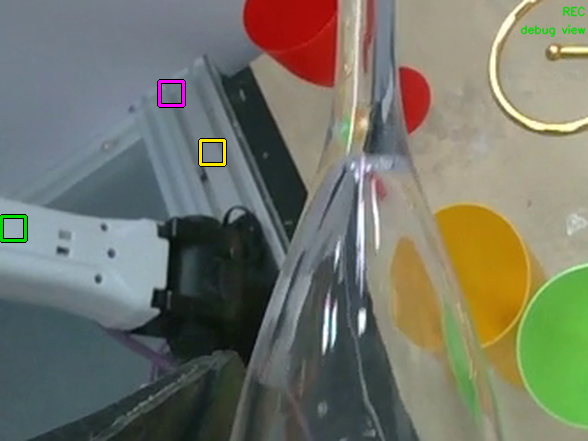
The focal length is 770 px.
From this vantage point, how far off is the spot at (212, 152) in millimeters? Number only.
777
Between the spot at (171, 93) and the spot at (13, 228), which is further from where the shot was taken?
spot at (171, 93)
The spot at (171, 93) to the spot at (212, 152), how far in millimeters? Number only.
96
